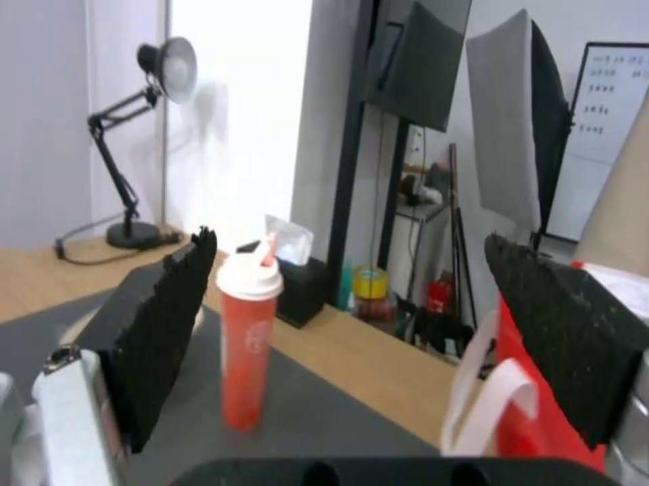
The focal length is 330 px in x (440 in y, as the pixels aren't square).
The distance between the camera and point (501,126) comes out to 1541 millimeters.
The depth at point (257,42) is 878 millimeters.
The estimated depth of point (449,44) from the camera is 1265 millimeters.
